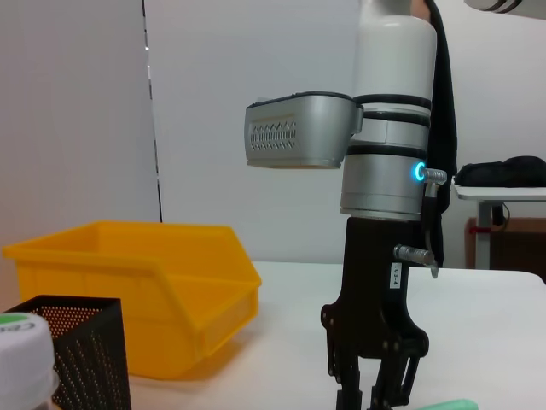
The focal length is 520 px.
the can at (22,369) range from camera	137 mm
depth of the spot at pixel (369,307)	346 mm
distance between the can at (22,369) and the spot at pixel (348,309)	251 mm
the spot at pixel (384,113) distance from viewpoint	331 mm
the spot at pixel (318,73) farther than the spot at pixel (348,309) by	462 mm
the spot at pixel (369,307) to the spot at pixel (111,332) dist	178 mm
